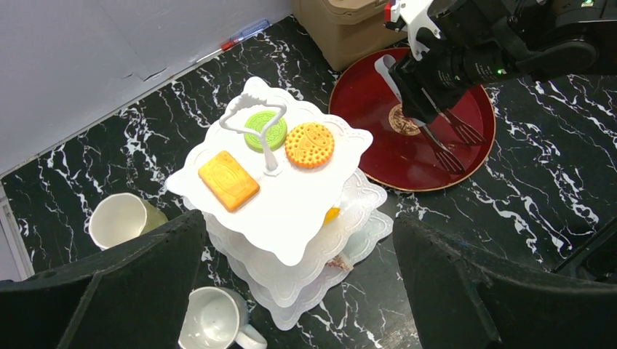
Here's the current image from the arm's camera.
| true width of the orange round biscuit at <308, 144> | 5 cm |
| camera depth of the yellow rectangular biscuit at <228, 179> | 29 cm |
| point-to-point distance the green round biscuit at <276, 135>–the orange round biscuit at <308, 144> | 3 cm |
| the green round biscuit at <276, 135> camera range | 31 cm |
